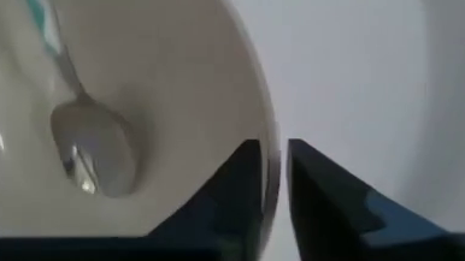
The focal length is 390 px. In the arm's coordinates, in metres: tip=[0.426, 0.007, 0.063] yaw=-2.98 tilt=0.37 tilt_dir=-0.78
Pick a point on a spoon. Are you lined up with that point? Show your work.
Spoon: at (95, 149)
Going straight down, the gripper lands at: (298, 121)
Offset right in the image ≈ -0.088 m
Offset up in the image ≈ -0.013 m
Image right, in the arm's axes = (cos(yaw), sin(yaw)) = (cos(-2.98), sin(-2.98)) = (-0.987, -0.161)
Image up, in the arm's axes = (-sin(yaw), cos(yaw)) = (0.161, -0.987)
Move = offset right * image right + offset up * image up = -0.088 * (-0.987, -0.161) + (-0.013) * (0.161, -0.987) = (0.085, 0.027) m
New position = tip + move = (0.426, 0.007) + (0.085, 0.027) = (0.511, 0.034) m
Length of the move = sqrt(0.085^2 + 0.027^2) = 0.089 m
Lined up (within 0.02 m)? 0.089 >= 0.02, so no
